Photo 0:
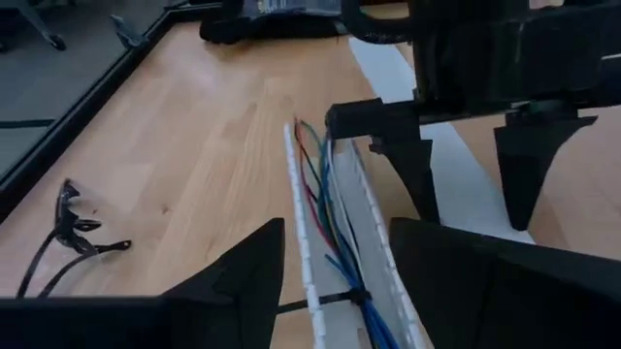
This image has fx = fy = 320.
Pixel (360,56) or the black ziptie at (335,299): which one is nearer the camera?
the black ziptie at (335,299)
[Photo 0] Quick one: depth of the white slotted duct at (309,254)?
around 22.4 centimetres
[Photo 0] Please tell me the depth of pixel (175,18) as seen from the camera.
around 55.9 centimetres
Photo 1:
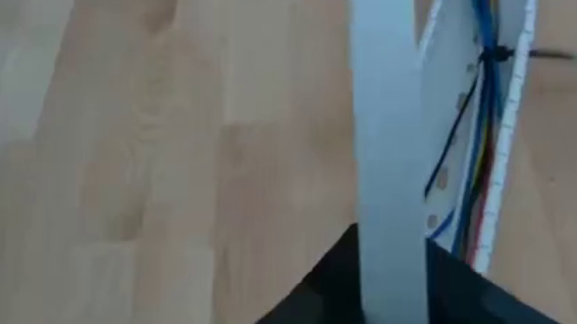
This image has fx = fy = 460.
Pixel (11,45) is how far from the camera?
around 37.3 centimetres
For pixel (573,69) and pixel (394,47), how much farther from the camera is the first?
around 18.8 centimetres
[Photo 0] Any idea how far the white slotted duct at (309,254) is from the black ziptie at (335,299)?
around 3.6 centimetres
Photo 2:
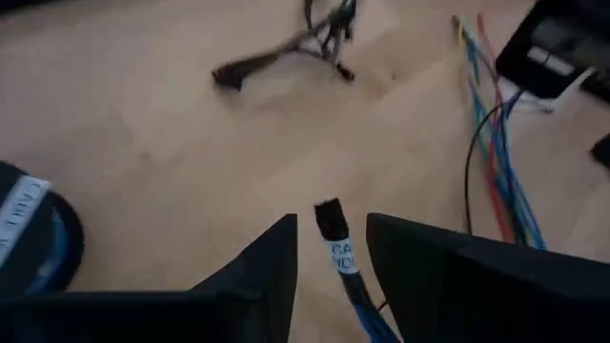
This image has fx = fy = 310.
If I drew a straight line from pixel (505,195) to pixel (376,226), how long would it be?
around 18.8 centimetres
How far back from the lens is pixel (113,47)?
around 18.8 centimetres
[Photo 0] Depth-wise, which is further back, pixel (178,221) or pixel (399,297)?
pixel (178,221)
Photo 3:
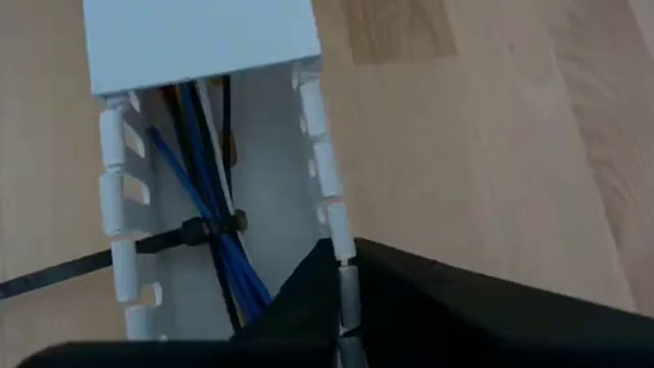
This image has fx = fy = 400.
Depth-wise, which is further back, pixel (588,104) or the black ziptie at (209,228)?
pixel (588,104)
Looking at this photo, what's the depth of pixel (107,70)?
around 9.5 centimetres
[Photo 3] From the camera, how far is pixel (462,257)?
around 14.2 centimetres
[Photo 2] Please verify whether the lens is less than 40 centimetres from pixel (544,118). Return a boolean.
true
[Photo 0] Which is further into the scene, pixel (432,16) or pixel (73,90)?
pixel (73,90)
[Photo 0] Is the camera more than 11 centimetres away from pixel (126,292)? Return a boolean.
true
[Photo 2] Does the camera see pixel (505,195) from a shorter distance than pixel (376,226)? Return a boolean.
false
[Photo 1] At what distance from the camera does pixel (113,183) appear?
around 28.7 centimetres
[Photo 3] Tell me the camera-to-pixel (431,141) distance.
around 15.3 centimetres
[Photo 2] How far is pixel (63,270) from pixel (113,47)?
around 13.3 centimetres
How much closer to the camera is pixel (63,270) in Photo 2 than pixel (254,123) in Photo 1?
15.3 centimetres
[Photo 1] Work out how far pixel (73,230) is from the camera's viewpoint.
around 27.7 centimetres
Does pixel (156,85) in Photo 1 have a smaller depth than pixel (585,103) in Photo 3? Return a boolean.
false
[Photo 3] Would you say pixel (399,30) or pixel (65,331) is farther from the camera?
pixel (399,30)
